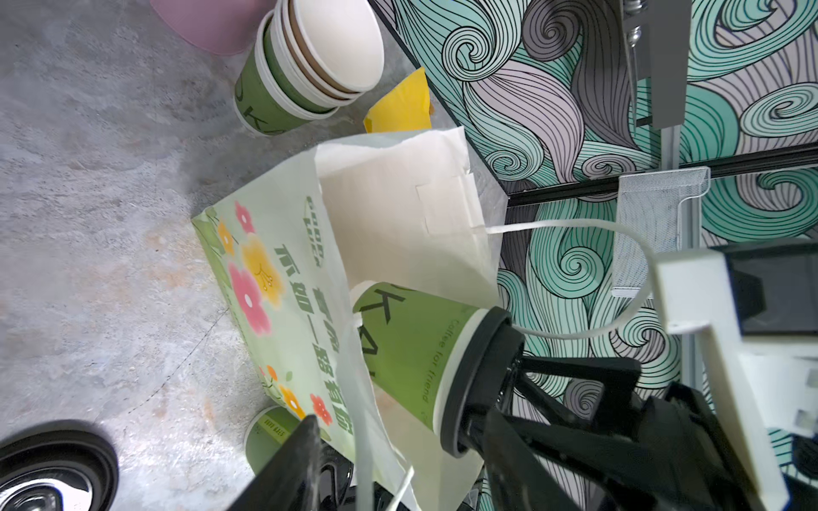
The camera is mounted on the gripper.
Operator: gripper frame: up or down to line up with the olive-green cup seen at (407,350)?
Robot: down
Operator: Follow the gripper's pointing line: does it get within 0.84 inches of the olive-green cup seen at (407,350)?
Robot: no
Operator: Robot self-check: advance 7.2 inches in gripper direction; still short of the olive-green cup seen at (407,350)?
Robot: no
